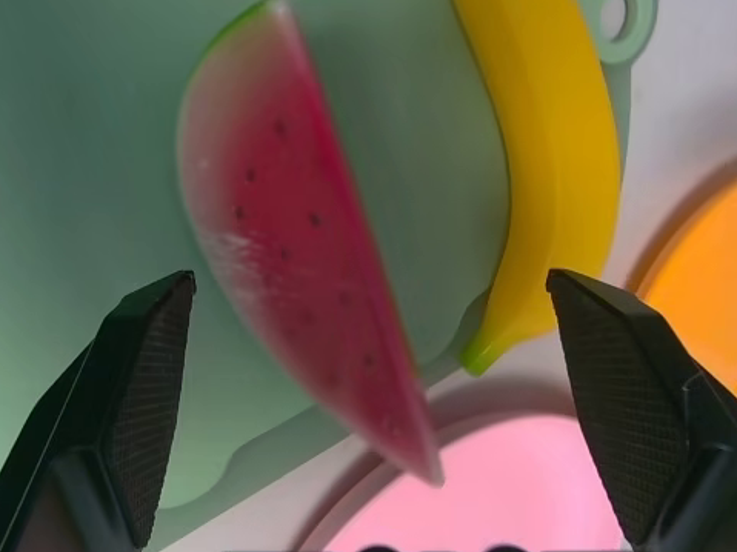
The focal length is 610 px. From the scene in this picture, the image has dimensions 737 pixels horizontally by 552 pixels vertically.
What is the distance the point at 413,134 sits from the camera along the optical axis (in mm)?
184

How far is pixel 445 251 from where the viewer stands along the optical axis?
0.206m

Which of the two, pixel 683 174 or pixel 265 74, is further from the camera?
pixel 683 174

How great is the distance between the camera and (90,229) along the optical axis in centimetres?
15.0

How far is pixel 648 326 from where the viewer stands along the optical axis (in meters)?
0.100

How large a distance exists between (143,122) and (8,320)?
0.201 feet

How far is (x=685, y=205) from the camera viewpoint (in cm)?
27.3

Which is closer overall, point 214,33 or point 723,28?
point 214,33

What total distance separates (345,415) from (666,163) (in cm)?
17.7

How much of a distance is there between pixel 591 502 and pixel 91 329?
24.0 centimetres

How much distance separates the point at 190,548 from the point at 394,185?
136mm

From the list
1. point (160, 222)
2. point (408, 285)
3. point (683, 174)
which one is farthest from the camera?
point (683, 174)

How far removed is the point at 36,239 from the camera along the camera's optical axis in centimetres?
14.4

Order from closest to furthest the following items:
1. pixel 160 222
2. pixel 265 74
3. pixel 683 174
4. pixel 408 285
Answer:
pixel 265 74 < pixel 160 222 < pixel 408 285 < pixel 683 174

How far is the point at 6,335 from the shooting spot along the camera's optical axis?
0.486ft

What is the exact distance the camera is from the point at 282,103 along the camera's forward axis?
4.66 inches

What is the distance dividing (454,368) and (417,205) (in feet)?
0.225

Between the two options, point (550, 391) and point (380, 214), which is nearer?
point (380, 214)

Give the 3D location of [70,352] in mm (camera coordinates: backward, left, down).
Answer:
(-158, 80, 21)

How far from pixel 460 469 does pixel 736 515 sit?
0.532 ft

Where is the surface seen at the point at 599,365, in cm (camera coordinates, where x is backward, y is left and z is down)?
(-10.9, -4.0, 1.5)

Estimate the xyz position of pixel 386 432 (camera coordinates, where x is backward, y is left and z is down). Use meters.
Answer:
(-0.168, -0.005, 0.043)

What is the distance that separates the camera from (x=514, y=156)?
0.203 meters
